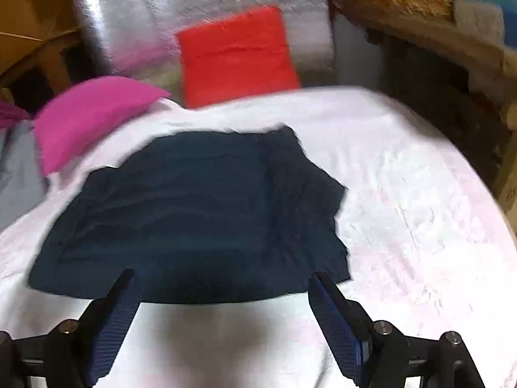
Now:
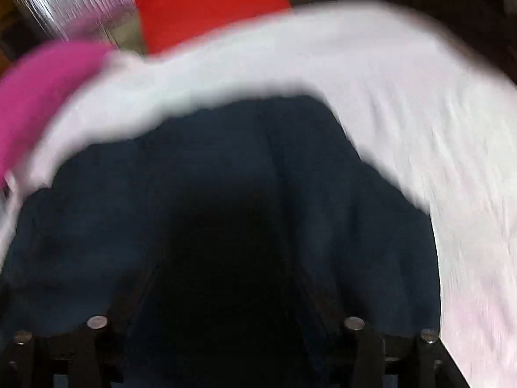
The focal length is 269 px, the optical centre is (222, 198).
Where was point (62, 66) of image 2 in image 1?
[125, 95]
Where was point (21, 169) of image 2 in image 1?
[68, 169]
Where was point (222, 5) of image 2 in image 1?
[248, 76]
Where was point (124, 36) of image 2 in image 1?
[163, 82]
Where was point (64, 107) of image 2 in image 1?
[117, 128]
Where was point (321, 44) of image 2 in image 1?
[312, 116]
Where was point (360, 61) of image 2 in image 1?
[334, 129]
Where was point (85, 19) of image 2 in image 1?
[135, 59]
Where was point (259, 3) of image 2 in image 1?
[276, 78]
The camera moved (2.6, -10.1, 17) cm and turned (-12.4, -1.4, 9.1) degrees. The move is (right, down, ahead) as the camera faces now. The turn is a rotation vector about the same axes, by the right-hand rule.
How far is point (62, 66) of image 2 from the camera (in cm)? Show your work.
Same point in image 1: (125, 95)
Lens distortion: too large to triangulate
Depth by eye ≈ 43.6 cm
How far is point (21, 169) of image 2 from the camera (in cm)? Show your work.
Same point in image 1: (68, 169)
Lens distortion: too large to triangulate
Depth by eye ≈ 55.2 cm
